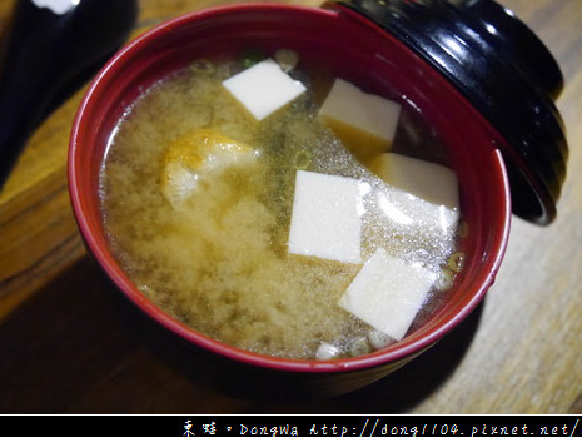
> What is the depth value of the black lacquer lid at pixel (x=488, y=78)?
~19.5cm
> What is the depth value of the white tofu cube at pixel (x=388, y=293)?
~19.6cm
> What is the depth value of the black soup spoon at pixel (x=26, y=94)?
~24.6cm
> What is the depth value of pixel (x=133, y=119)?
~21.9cm
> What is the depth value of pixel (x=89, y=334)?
~22.2cm
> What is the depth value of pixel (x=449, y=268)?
~20.3cm
